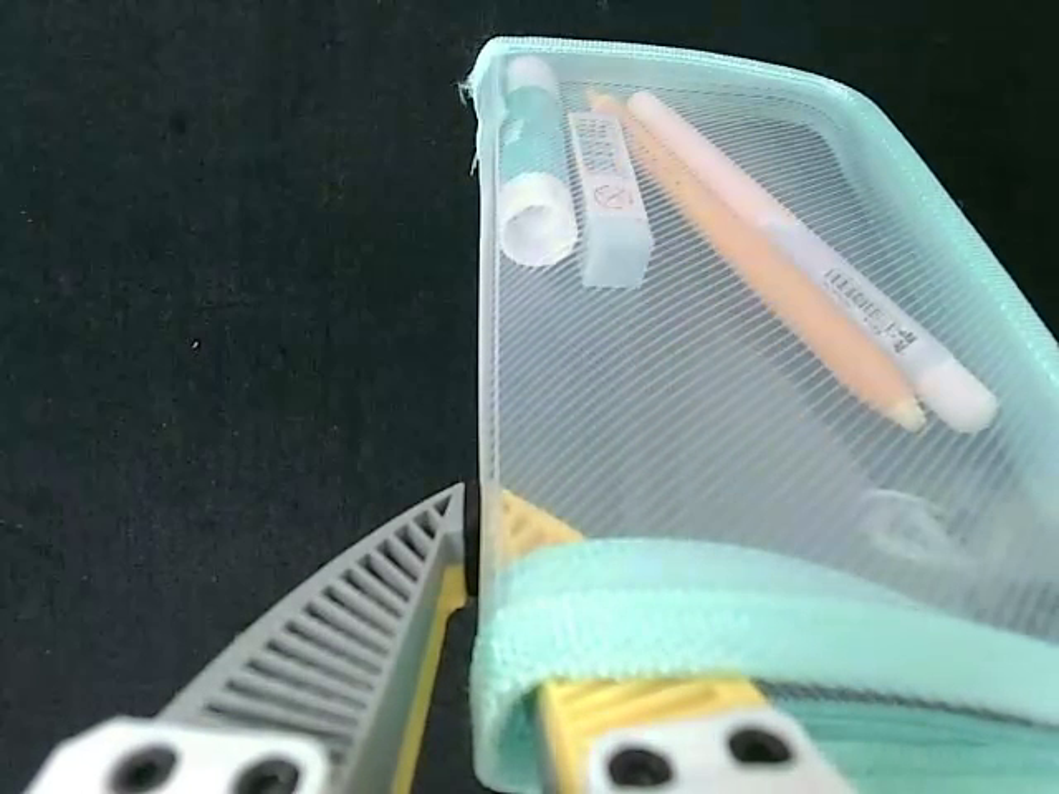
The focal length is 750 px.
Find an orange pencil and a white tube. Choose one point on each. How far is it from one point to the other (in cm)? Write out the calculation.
Orange pencil: at (862, 368), depth ≈ 19.3 cm
White tube: at (943, 381), depth ≈ 18.8 cm
Offset across the image ≈ 1.8 cm
Depth offset = 19.3 - 18.8 = 0.5 cm
Total distance = √(offset across the image² + depth offset²) = √(1.8² + 0.5²) = 1.9 cm
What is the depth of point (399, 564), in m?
0.113
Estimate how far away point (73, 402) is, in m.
0.273
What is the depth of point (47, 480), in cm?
27.6
